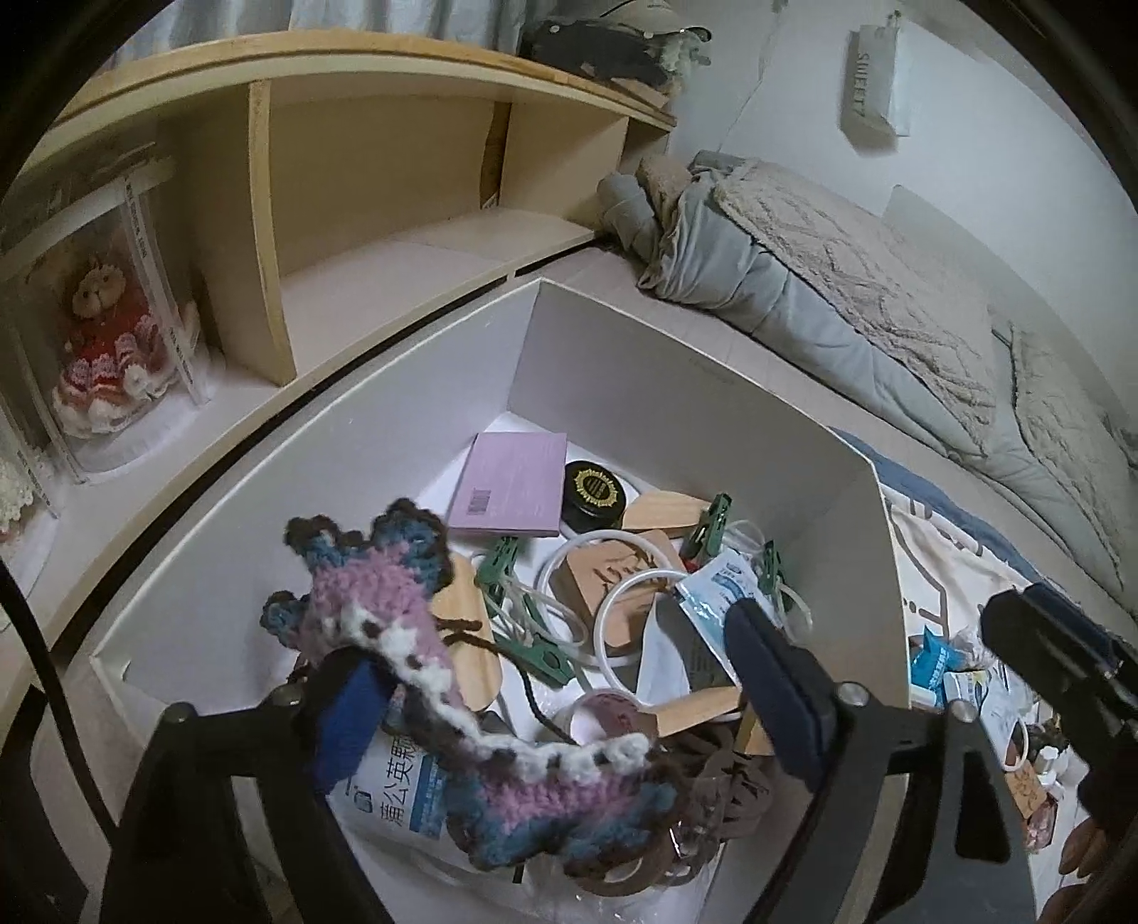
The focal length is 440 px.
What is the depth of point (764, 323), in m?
0.587
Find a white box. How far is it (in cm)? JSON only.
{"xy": [547, 354], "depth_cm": 29.3}
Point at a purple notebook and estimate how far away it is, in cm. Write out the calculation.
Pixel: (507, 492)
Edge pixels: (460, 478), (562, 486)
Size in pixels = √((562 − 460)² + (486 − 478)²) = 102 px
True size ≈ 6.4 cm
Depth = focal length × true size / size in pixels = 440 × 6.4 / 102 = 27.6 cm
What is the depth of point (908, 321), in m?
0.536
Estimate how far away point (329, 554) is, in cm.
9.6
